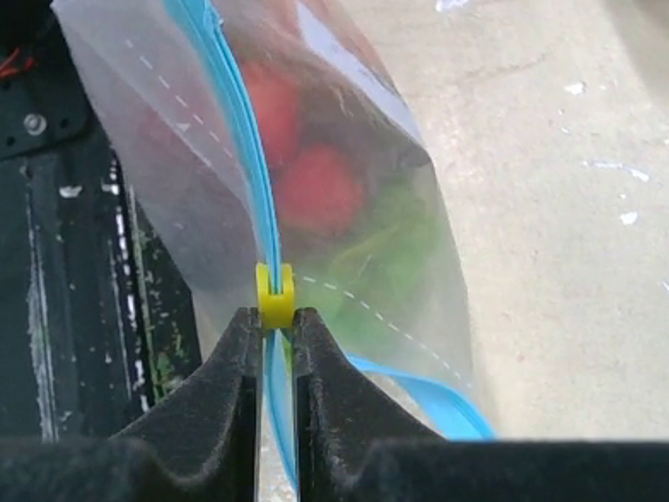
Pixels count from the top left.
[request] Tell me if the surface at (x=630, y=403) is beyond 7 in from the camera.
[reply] Yes.
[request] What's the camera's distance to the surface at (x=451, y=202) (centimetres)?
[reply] Around 35.4 cm.
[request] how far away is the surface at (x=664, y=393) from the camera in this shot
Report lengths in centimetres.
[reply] Around 31.5 cm.
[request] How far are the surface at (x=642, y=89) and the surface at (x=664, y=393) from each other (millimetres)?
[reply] Around 147 mm.
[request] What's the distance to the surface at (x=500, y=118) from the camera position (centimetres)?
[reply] Around 35.5 cm.
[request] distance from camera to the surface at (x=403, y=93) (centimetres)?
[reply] Around 37.1 cm.
